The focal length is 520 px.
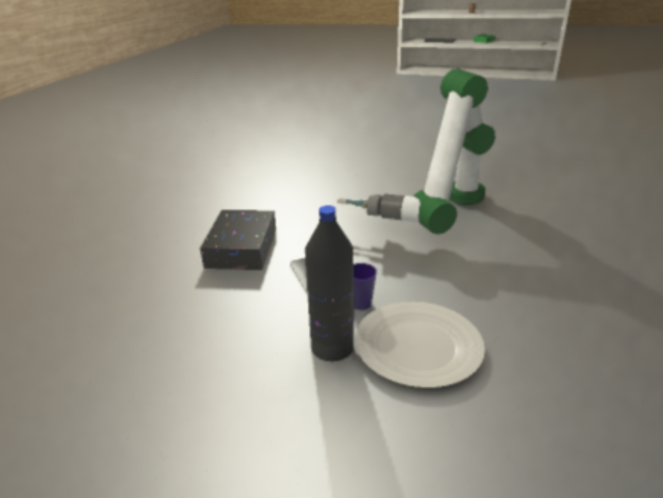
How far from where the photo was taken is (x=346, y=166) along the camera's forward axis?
6.071 feet

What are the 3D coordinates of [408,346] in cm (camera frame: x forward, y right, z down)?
(104.6, 15.2, 19.4)

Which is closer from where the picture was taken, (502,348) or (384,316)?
(502,348)

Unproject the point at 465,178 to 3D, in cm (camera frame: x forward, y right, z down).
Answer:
(154.8, 38.6, -20.5)

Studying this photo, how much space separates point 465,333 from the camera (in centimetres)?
106.5

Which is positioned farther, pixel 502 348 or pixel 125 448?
pixel 502 348

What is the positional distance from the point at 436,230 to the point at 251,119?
133.9 centimetres

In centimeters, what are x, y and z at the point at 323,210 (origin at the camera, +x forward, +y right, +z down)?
(89.1, -1.3, -6.6)

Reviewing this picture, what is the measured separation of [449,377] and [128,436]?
22.65 inches

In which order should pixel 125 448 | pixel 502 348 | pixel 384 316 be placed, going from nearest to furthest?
1. pixel 125 448
2. pixel 502 348
3. pixel 384 316

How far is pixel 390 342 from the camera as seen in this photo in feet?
3.47

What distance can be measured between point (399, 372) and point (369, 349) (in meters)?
0.08

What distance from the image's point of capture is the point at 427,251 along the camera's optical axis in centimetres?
135.6

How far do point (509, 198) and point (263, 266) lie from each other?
78.3 cm

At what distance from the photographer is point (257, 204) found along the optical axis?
1618mm

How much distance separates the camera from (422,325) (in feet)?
3.61

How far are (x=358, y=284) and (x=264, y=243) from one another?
321mm

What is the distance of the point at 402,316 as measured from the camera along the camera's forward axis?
111.9cm

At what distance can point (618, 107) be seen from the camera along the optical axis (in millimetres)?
2291

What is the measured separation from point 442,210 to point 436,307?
0.27 m

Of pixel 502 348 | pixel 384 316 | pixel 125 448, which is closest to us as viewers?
pixel 125 448

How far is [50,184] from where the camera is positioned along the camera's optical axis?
5.924 feet
